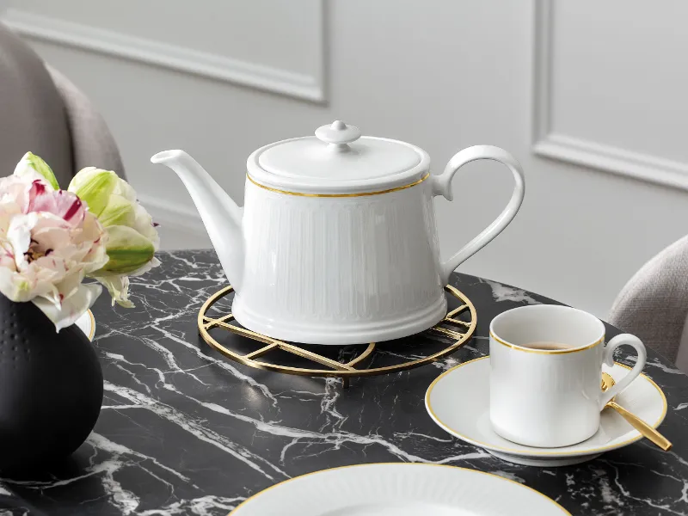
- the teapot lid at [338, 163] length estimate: 11 centimeters
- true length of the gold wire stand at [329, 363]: 17 centimeters
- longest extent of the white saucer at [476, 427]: 13 centimeters
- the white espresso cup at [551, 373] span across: 7 centimeters
